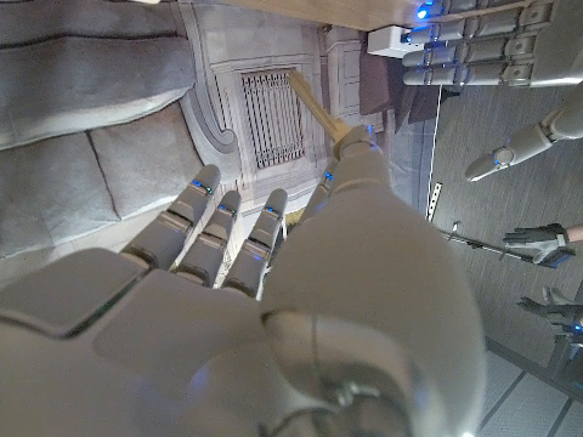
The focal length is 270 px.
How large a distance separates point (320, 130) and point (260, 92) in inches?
7.17

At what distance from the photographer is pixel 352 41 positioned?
0.698 meters

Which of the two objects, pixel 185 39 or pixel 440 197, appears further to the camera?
pixel 440 197

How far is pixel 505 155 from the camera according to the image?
24.2 centimetres

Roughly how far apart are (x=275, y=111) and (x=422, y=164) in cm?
60.4

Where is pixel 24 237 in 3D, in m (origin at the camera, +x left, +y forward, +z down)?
(0.422, 0.406, 0.028)

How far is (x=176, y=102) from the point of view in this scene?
0.495 meters

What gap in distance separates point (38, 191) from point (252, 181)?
369 mm

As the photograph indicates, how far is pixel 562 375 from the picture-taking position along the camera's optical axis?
1.435m

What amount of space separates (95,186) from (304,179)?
0.440 m

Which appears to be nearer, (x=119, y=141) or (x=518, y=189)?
(x=119, y=141)

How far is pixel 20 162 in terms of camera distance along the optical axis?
1.288 ft

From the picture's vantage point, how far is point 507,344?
1658 millimetres

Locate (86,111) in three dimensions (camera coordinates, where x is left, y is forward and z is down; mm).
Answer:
(315, 405, -152)

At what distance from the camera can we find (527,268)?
153.5cm

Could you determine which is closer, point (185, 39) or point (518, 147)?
point (518, 147)

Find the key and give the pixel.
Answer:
[316,105]

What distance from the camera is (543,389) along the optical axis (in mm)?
1445
